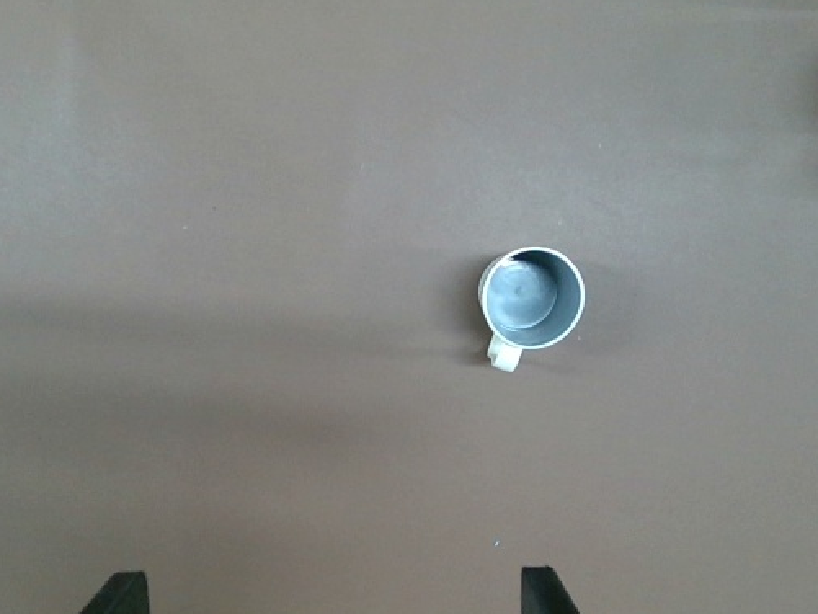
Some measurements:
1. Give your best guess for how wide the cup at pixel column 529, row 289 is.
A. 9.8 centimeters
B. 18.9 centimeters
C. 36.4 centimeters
A.
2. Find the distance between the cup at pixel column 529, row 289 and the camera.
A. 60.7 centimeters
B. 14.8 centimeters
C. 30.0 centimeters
A.
